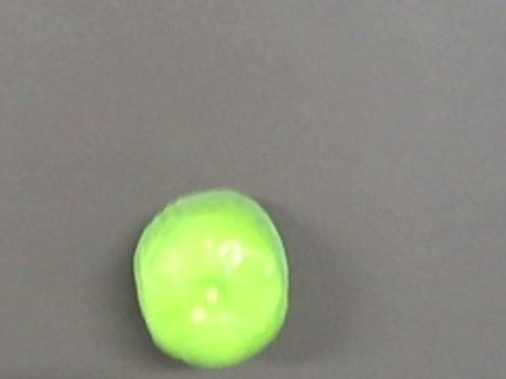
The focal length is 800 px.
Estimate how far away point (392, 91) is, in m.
0.380
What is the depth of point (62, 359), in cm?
39.9
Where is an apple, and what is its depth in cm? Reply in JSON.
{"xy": [209, 277], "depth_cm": 32.6}
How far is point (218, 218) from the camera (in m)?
0.337
